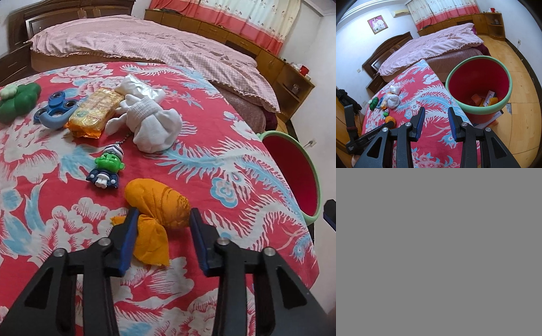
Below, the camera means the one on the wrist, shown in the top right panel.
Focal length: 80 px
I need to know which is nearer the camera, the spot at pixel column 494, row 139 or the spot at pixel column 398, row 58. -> the spot at pixel column 494, row 139
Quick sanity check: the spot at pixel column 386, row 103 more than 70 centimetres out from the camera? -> no
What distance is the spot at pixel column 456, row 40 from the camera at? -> approximately 58.1 centimetres
